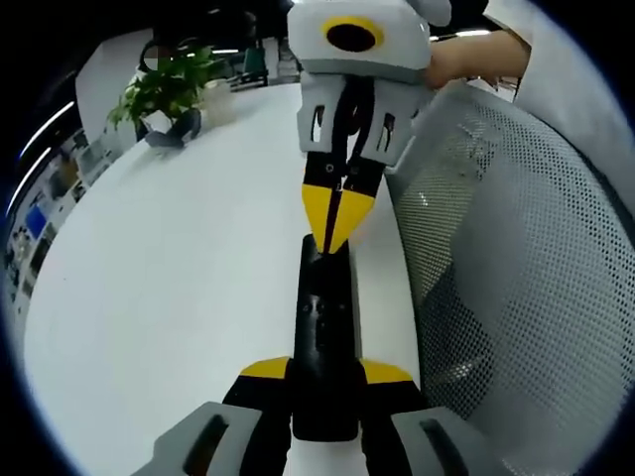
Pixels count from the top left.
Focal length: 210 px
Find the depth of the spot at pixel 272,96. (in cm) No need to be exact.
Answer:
It's roughly 69 centimeters from the lens.
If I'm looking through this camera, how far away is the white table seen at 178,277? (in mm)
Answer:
163 millimeters.
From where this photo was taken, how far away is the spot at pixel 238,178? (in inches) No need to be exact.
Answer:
About 10 inches from the camera.
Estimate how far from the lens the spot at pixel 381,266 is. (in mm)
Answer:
It's about 170 millimeters away.
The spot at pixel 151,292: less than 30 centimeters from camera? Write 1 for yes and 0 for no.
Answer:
1
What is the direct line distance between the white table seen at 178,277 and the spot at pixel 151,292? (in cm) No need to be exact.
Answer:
Roughly 4 centimeters in a straight line.
